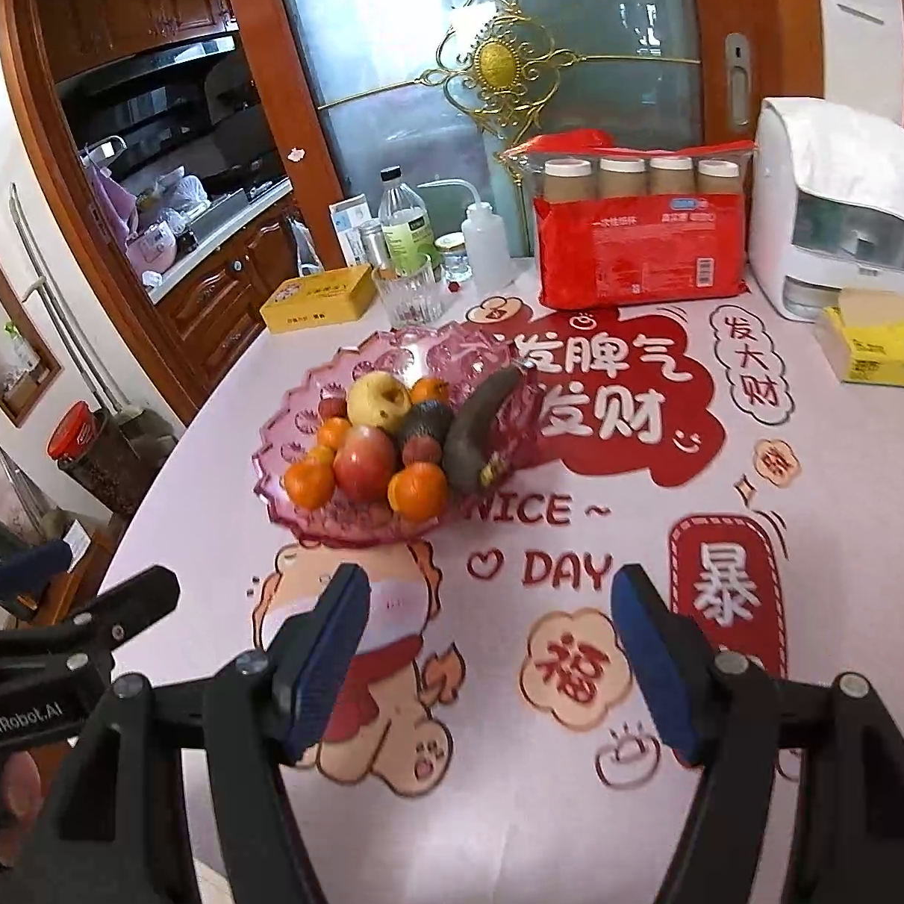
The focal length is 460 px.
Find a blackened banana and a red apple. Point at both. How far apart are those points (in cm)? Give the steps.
Blackened banana: pixel (480, 427), depth ≈ 39.1 cm
Red apple: pixel (364, 461), depth ≈ 38.0 cm
Offset across the image ≈ 10.3 cm
Depth offset = 39.1 - 38.0 = 1.1 cm
Distance = √(offset across the image² + depth offset²) = √(10.3² + 1.1²) = 10.4 cm
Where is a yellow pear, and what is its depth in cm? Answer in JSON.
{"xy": [378, 398], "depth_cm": 42.5}
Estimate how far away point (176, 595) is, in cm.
13.4
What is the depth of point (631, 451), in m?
0.414
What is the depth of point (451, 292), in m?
0.660
